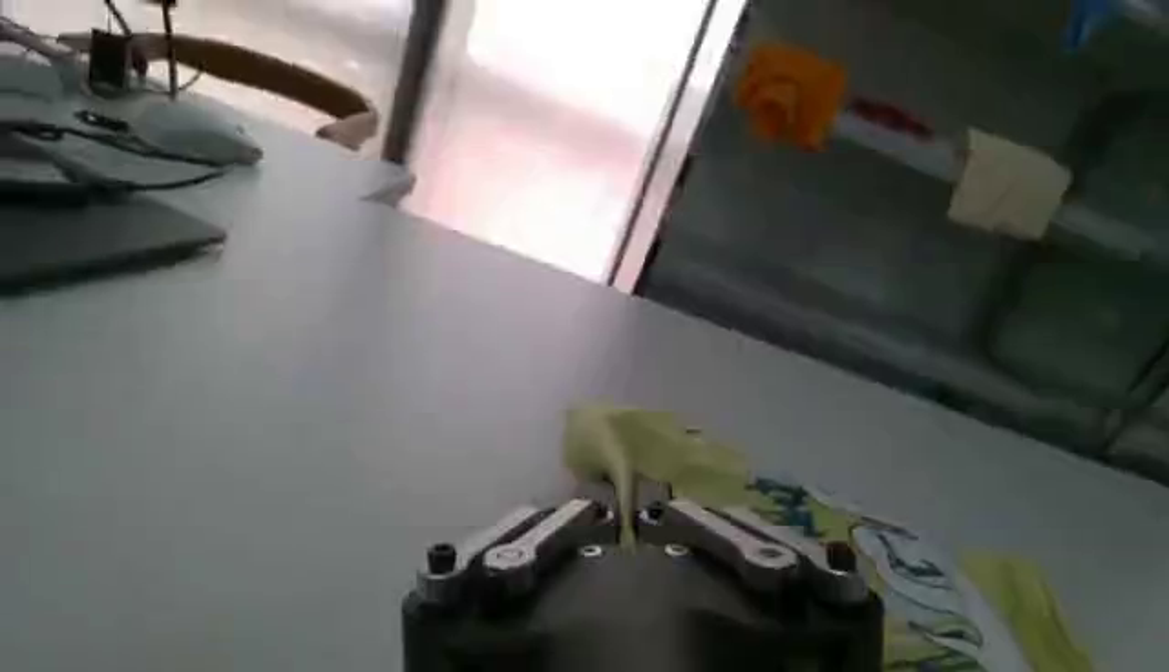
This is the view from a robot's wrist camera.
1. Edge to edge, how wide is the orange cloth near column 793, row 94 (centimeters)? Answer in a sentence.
Width-wise, the orange cloth near column 793, row 94 comes in at 18.6 centimeters.
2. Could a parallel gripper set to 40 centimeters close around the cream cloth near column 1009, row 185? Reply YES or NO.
YES
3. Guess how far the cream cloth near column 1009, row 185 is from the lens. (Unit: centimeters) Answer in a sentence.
From where the picture was taken, the cream cloth near column 1009, row 185 is about 110.8 centimeters away.
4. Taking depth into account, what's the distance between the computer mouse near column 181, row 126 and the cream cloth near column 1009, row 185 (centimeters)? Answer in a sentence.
distance from the computer mouse near column 181, row 126 to the cream cloth near column 1009, row 185 is roughly 128.6 centimeters
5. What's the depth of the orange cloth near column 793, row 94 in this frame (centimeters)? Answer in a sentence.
The camera sees the orange cloth near column 793, row 94 at a depth of 105.1 centimeters.
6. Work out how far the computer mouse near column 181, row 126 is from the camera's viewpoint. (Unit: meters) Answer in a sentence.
In camera coordinates, the computer mouse near column 181, row 126 has a depth of 0.544 meters.
